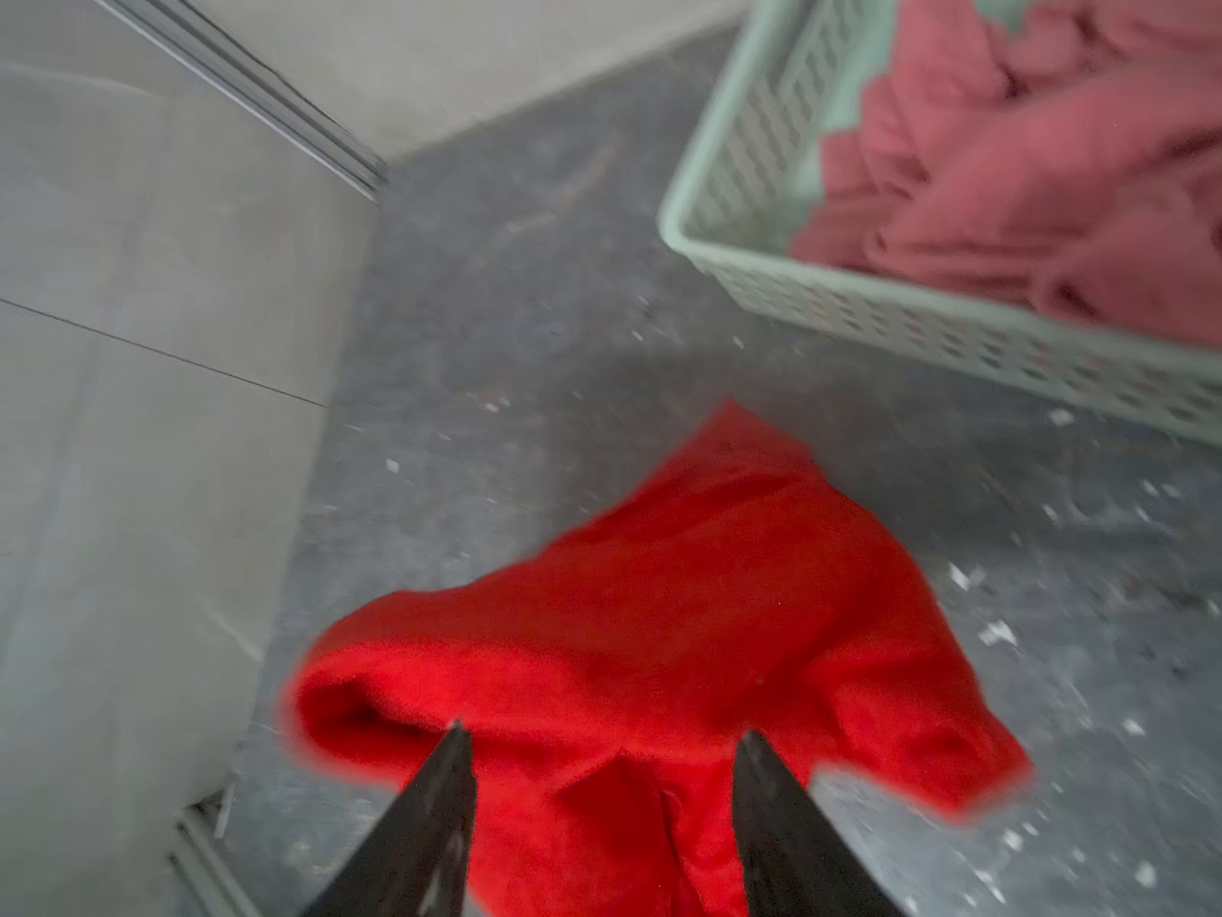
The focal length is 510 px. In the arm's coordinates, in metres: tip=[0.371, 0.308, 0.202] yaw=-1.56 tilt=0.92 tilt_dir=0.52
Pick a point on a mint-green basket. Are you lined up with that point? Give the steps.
Mint-green basket: pixel (1081, 371)
Spot straight below the gripper: (700, 714)
Offset right in the picture ≈ 0.113 m
Offset up in the picture ≈ 0.103 m
Picture right, in the arm's axes = (cos(yaw), sin(yaw)) = (cos(-1.56), sin(-1.56)) = (0.011, -1.000)
Picture up, in the arm's axes = (-sin(yaw), cos(yaw)) = (1.000, 0.011)
Move = offset right × picture right + offset up × picture up = 0.113 × (0.011, -1.000) + 0.103 × (1.000, 0.011) = (0.104, -0.112) m
Target = tip + move = (0.371, 0.308) + (0.104, -0.112) = (0.475, 0.196) m
Distance to move = √(0.104² + (-0.112)²) = 0.153 m
Lined up (within 0.02 m)? 0.153 ≥ 0.02, so no
